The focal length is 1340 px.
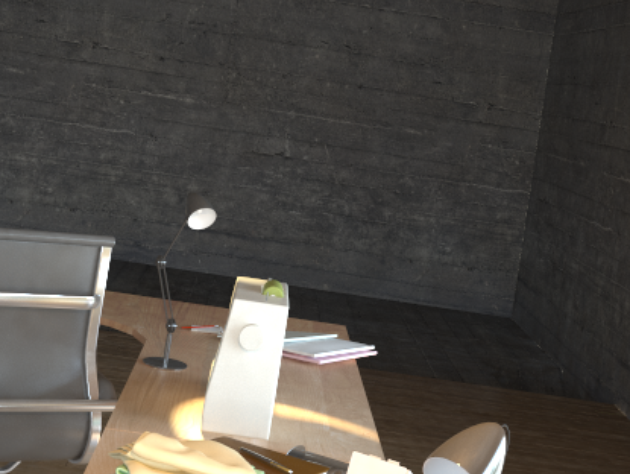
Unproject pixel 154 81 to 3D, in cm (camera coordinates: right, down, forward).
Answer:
(-120, -116, 996)

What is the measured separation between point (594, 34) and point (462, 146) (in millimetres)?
1697

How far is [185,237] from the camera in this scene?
10111 mm

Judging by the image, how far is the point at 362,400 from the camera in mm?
3182

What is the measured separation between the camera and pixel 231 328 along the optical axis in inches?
106

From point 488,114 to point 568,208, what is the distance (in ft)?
4.83

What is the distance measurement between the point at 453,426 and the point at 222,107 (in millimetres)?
4353

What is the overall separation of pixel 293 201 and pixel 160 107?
122 cm

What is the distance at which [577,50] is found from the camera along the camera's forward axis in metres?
9.13

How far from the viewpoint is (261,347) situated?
2701mm

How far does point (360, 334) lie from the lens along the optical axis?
8607 millimetres

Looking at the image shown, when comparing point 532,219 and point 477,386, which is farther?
point 532,219

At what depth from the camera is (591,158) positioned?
8.40m

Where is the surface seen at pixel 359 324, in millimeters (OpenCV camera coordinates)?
(290, 560, 8978)

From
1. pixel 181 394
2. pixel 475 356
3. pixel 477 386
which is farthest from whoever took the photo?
pixel 475 356

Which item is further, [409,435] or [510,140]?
[510,140]

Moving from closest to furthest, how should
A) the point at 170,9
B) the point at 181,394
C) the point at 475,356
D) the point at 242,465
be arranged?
the point at 242,465 → the point at 181,394 → the point at 475,356 → the point at 170,9

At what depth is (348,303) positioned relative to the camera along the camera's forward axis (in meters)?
9.78

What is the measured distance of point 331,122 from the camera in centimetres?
1004

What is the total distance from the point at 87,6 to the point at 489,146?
319 cm

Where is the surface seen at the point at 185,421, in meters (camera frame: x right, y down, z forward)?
(-0.26, 0.36, 2.77)

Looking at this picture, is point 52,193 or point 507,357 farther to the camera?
point 52,193

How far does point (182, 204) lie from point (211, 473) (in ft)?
26.4
